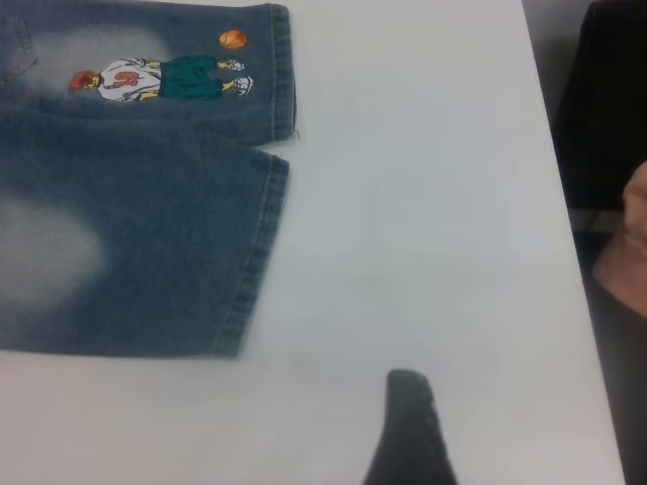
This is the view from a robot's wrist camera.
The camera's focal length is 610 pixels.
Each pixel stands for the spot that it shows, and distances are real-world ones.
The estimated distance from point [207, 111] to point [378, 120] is six inches.
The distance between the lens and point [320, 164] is twenty-one inches.
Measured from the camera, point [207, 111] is twenty-two inches away.
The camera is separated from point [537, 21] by thirty-two inches.
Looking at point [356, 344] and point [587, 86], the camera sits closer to point [356, 344].
